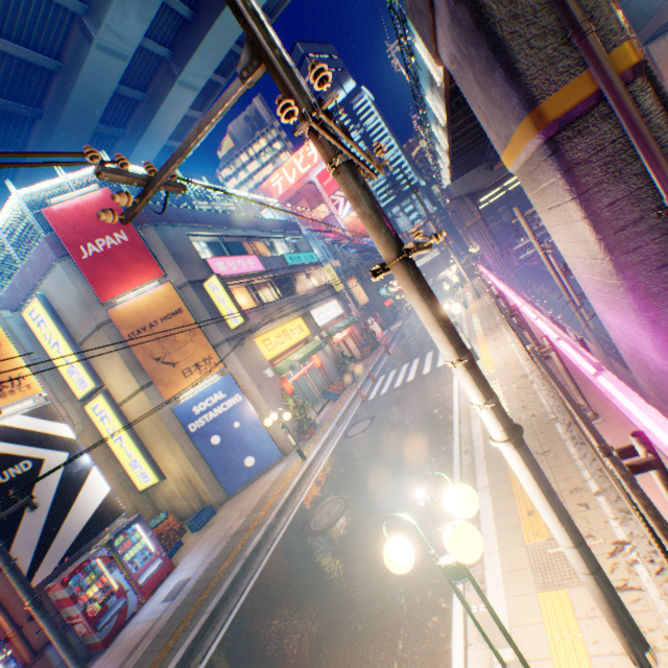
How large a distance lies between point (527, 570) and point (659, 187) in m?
5.53

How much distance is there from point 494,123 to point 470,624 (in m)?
8.42

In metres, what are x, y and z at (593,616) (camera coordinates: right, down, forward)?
(2.67, 2.90, 3.43)

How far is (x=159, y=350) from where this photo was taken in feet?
44.9

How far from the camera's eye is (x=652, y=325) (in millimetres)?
5465

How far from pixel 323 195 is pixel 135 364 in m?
54.3

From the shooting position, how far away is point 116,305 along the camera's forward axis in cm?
1352

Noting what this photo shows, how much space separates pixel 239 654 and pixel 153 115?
3013cm

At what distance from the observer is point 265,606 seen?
267 inches

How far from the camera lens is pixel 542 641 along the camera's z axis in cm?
349

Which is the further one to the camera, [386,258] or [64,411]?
[64,411]

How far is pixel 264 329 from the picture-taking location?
57.6 feet

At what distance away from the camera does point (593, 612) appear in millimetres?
3465

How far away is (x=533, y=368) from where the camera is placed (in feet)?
29.3

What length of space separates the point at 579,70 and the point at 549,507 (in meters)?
5.91

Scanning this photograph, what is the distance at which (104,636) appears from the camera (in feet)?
27.9

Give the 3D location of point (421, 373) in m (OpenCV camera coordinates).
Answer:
(3.99, 1.79, 15.27)

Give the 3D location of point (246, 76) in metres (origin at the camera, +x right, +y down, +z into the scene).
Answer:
(-0.73, -2.17, 2.81)

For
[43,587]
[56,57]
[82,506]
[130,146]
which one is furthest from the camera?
[130,146]

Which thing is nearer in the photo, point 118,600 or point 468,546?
point 468,546

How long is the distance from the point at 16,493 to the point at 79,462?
17.0 ft

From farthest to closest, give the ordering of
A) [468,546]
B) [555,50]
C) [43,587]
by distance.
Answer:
1. [43,587]
2. [555,50]
3. [468,546]

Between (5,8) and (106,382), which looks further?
(5,8)
